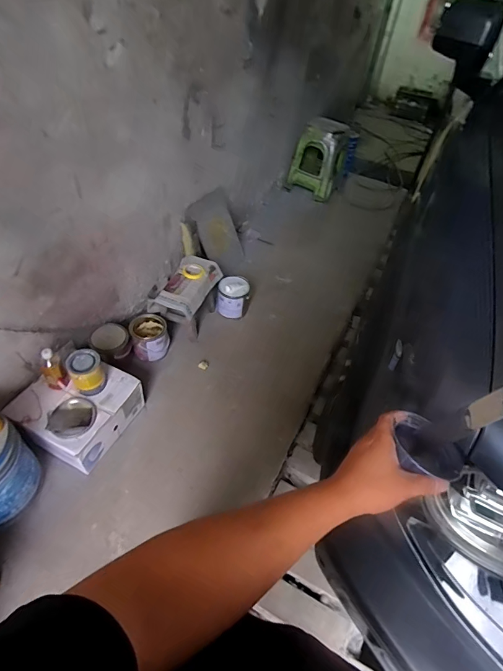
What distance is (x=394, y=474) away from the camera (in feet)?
1.29

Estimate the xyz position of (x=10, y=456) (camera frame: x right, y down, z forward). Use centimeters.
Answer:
(-66.0, 32.9, 99.8)

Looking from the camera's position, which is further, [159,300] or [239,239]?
[239,239]

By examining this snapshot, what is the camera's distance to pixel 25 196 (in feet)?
3.31

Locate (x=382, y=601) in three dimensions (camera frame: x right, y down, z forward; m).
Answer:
(0.240, 0.488, 0.670)

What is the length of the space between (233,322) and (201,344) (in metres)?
0.27

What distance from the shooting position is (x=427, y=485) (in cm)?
39.6

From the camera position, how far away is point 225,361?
5.555 ft

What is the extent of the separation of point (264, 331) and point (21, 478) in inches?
43.65

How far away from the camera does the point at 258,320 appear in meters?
1.95

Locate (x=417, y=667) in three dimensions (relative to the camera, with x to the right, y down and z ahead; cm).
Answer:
(28.3, 56.6, 62.3)

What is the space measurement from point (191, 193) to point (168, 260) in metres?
0.35

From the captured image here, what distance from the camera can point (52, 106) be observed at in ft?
3.38

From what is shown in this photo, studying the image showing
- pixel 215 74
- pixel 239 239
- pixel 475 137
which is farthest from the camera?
pixel 239 239

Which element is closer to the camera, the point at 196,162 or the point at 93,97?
the point at 93,97

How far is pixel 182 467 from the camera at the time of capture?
52.39 inches

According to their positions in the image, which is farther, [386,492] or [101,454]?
[101,454]

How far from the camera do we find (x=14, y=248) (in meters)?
1.04

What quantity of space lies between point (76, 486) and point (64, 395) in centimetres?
31.7

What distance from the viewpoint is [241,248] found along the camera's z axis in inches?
92.62

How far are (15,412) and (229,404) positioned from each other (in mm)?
771

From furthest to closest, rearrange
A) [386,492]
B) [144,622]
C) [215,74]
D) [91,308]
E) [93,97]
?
1. [215,74]
2. [91,308]
3. [93,97]
4. [386,492]
5. [144,622]

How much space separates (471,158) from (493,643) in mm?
974
